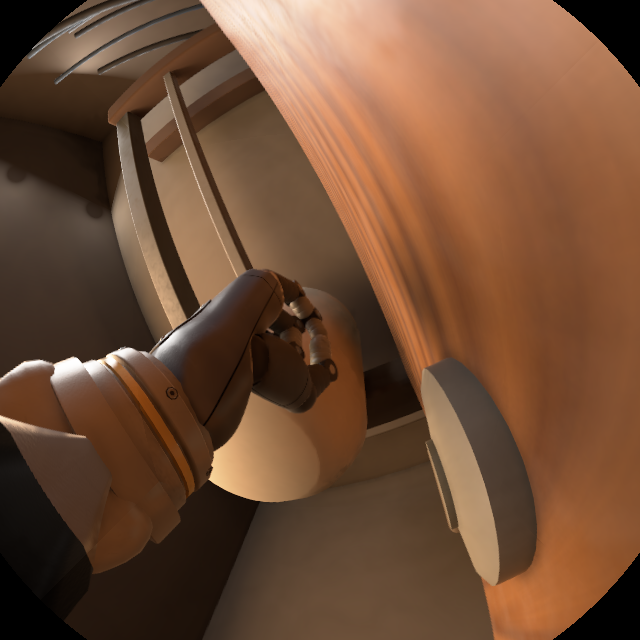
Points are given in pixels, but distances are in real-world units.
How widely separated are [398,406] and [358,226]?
0.649 metres

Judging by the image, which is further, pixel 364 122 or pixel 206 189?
pixel 206 189

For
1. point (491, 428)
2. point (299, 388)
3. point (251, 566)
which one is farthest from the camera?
point (251, 566)

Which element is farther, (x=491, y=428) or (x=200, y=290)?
(x=200, y=290)

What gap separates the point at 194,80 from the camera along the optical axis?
3.252 ft

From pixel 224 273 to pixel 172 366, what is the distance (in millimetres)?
1385

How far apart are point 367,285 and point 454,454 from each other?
47.38 inches

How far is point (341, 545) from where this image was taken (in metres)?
1.275

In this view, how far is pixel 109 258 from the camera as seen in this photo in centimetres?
153.7

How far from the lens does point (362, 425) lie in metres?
0.501

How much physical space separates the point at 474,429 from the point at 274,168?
4.692ft

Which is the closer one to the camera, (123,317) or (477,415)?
(477,415)

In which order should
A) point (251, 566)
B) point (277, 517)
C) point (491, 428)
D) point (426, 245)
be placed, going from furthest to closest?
point (277, 517) > point (251, 566) > point (426, 245) > point (491, 428)

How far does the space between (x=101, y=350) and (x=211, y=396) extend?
2.020 meters

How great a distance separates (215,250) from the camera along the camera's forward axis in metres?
1.293

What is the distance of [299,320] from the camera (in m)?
0.188

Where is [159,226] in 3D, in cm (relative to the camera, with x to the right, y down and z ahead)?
(-69.7, -40.6, 81.7)

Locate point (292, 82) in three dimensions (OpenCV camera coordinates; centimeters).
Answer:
(-2.4, -20.4, 13.1)

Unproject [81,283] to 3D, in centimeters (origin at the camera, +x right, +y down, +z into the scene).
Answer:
(-189.5, -29.0, 120.0)

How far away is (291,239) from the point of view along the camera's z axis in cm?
122.6

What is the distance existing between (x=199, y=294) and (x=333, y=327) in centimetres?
108.5

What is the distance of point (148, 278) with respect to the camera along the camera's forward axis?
5.587 ft

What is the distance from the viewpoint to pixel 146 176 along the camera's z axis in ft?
2.552
